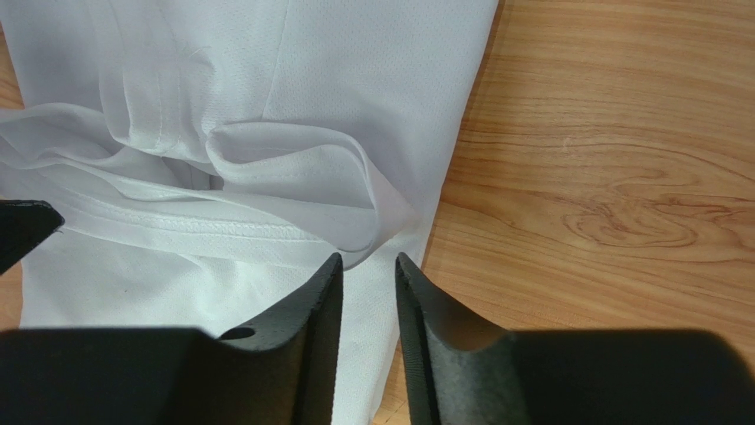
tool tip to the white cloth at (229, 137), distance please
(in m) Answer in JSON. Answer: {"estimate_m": 0.073}
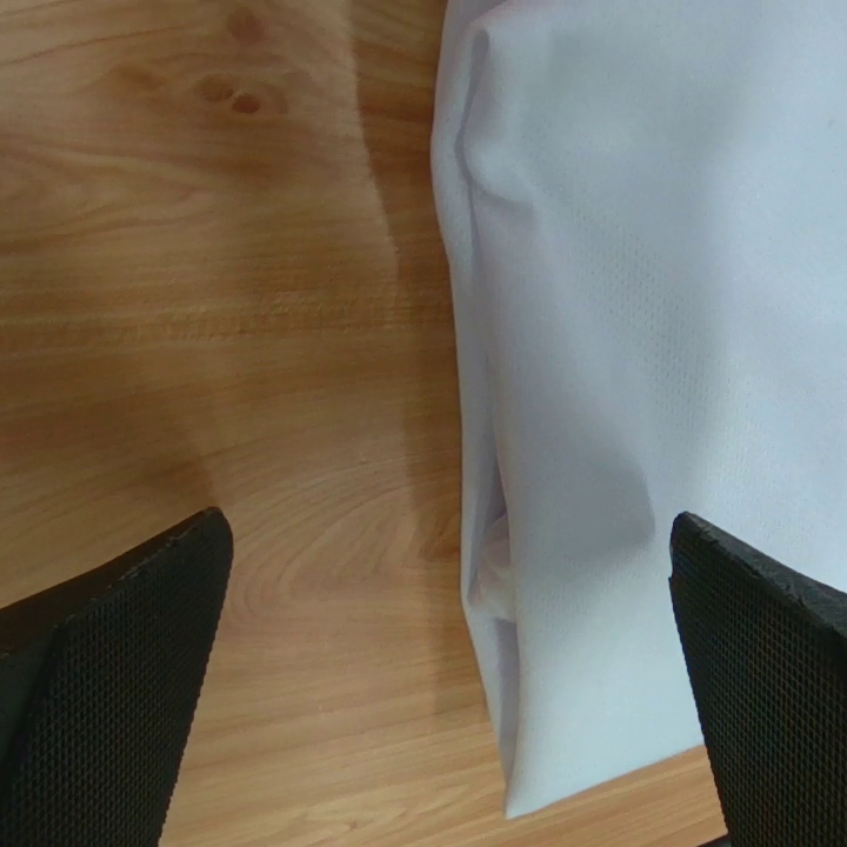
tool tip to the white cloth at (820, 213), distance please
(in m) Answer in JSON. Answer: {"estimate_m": 0.101}
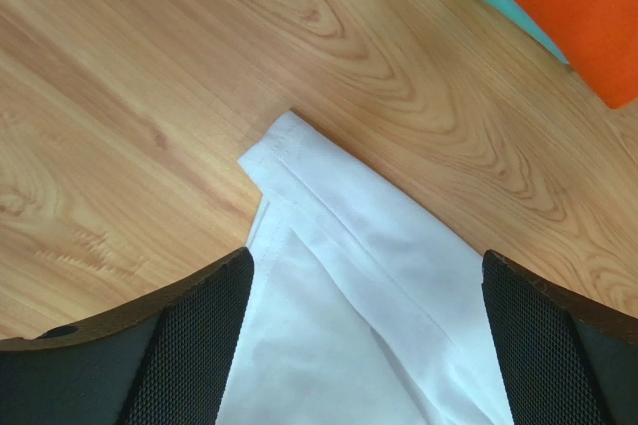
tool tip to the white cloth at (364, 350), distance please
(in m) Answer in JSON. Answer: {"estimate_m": 0.165}
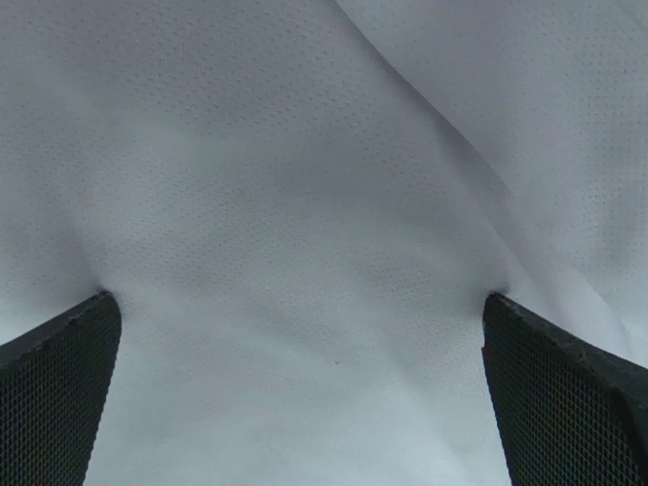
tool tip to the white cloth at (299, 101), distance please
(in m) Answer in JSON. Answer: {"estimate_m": 0.052}
